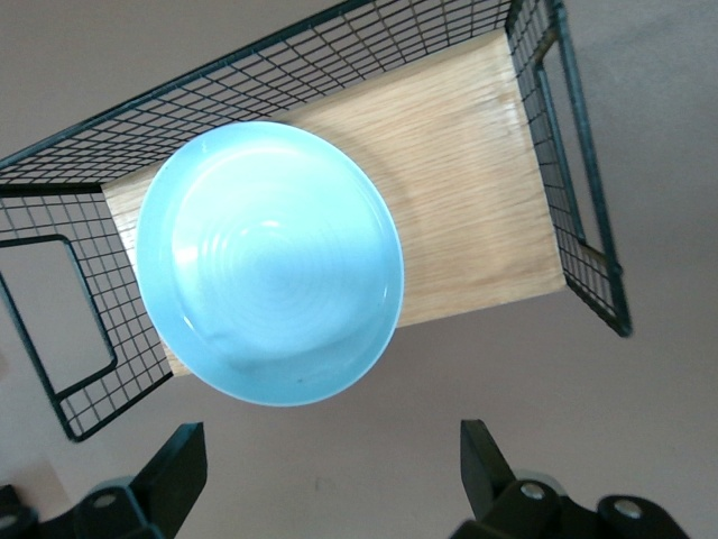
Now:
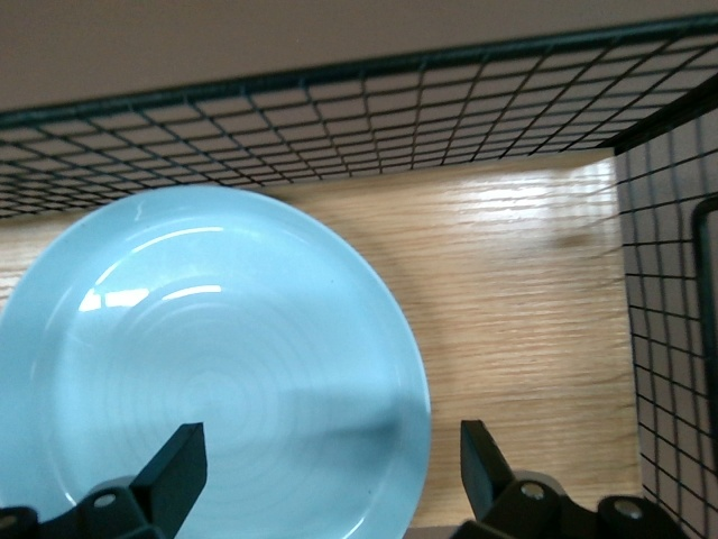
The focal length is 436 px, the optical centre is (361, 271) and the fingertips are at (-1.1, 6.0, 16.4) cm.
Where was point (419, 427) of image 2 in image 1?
[396, 259]
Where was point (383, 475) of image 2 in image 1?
[382, 293]
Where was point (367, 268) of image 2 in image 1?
[345, 158]
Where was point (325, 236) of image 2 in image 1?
[316, 141]
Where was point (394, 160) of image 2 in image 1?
[345, 76]
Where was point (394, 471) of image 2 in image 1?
[388, 289]
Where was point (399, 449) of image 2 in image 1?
[388, 275]
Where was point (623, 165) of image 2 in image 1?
[510, 39]
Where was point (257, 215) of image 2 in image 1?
[272, 136]
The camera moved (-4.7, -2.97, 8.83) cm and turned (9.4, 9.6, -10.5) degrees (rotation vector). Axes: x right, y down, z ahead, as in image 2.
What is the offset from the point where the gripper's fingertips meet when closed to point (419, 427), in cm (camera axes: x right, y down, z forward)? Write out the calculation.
In image 1: (396, 259)
Lens distortion: small
With the camera's turn undone = (396, 259) rotated by (-9.4, -9.6, 10.5) degrees = (318, 331)
Shift in x = 318 − 419 = -101 px
Pixels from centre = 318 − 361 = -43 px
Depth = (focal length × move right − pixels from centre × move ahead) ÷ shift = (436 × (-4.7) − (-43) × 8.83) ÷ (-101) = (-2049.2 − (-379.69)) ÷ (-101) = -1669.51 ÷ (-101) = 16.5 cm
Right of the camera = (x − centre x) × depth ÷ focal length = (419 − 361) × 16.5 ÷ 436 = 2.2 cm
Down from the camera = (y − centre y) × depth ÷ focal length = (427 − 271) × 16.5 ÷ 436 = 5.9 cm
From the fingertips = (right, down, depth) − fingertips = (2.2, 5.9, 16.5) − (-1.1, 6.0, 16.4) = (3.3, -0.1, 0.1) cm
Would the fingertips close on that exact spot? maybe
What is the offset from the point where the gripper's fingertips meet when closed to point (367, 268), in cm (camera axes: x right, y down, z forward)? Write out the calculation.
In image 1: (345, 158)
Lens distortion: small
With the camera's turn undone = (345, 158) rotated by (-9.4, -9.6, 10.5) degrees = (287, 223)
Shift in x = 287 − 367 = -80 px
Pixels from centre = 287 − 361 = -74 px
Depth = (focal length × move right − pixels from centre × move ahead) ÷ shift = (436 × (-4.7) − (-74) × 8.83) ÷ (-80) = (-2049.2 − (-653.42)) ÷ (-80) = -1395.78 ÷ (-80) = 17.4 cm
Right of the camera = (x − centre x) × depth ÷ focal length = (367 − 361) × 17.4 ÷ 436 = 0.2 cm
Down from the camera = (y − centre y) × depth ÷ focal length = (268 − 271) × 17.4 ÷ 436 = -0.1 cm
From the fingertips = (right, down, depth) − fingertips = (0.2, -0.1, 17.4) − (-1.1, 6.0, 16.4) = (1.3, -6.1, 1.0) cm
Would the fingertips close on that exact spot? no
